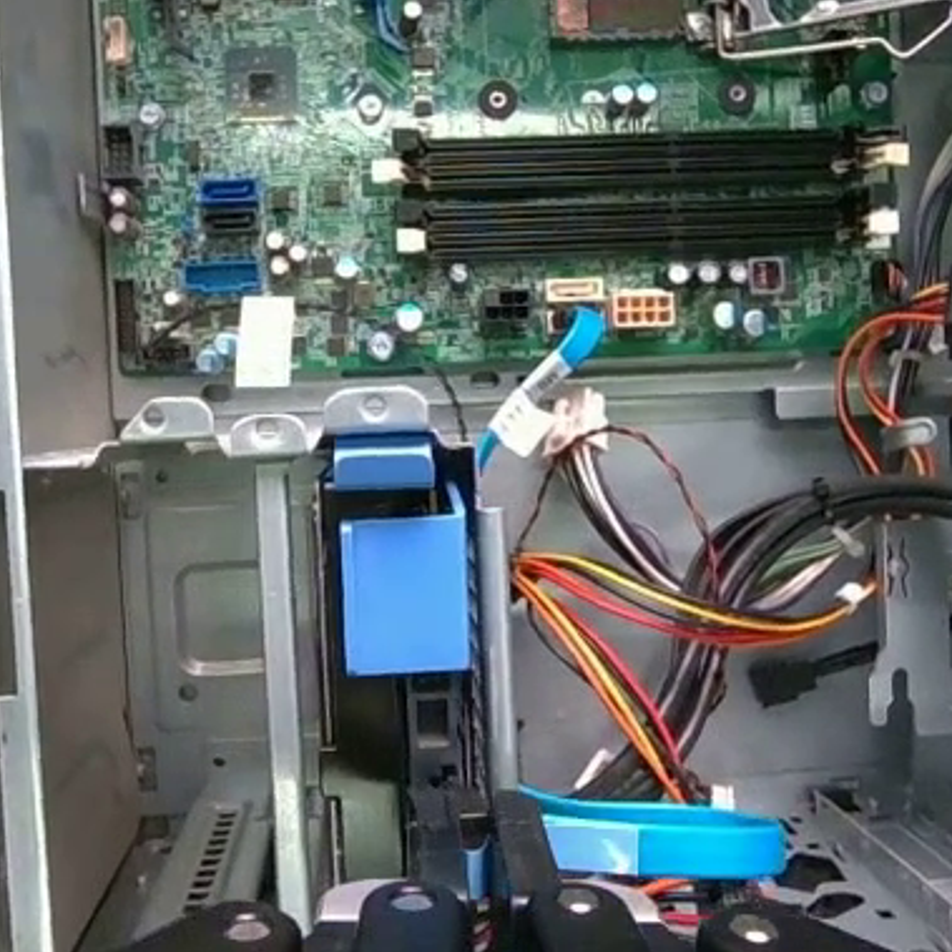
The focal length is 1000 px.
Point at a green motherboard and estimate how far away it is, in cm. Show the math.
Pixel: (420, 96)
Edges: (101, 104), (890, 104)
Size in the image = 890 − 101 = 789 px
Actual size ≈ 24.3 cm
Depth = focal length × actual size ÷ size in the image = 1000 × 24.3 ÷ 789 = 30.8 cm
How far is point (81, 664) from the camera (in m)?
0.26
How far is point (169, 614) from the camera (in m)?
0.32
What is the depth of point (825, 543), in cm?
30.3
